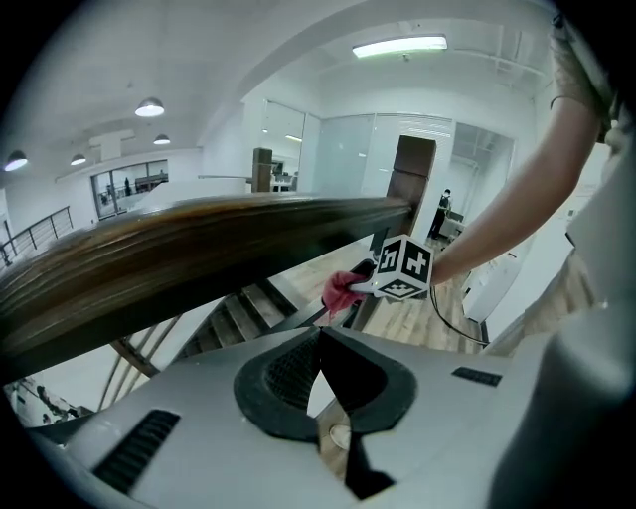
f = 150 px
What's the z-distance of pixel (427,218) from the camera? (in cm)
203.2
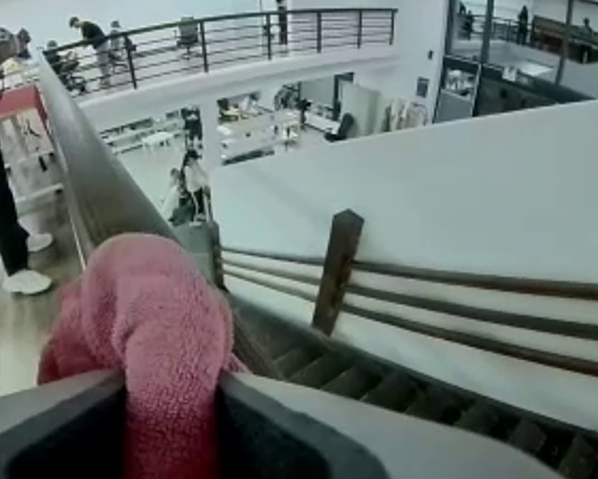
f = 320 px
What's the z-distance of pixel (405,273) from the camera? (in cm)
204.8
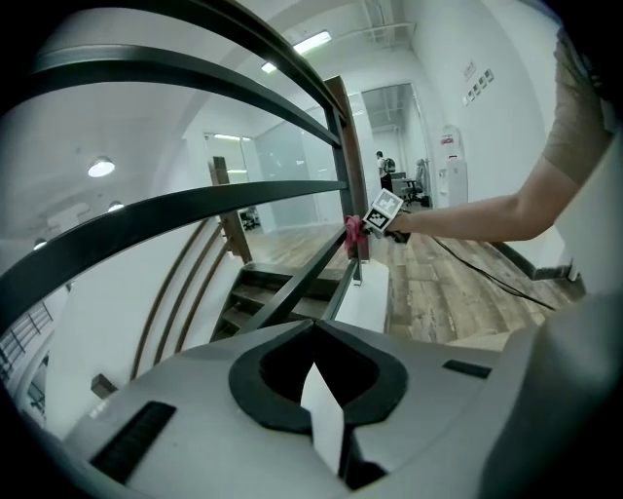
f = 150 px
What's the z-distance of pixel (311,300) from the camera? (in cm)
117.4
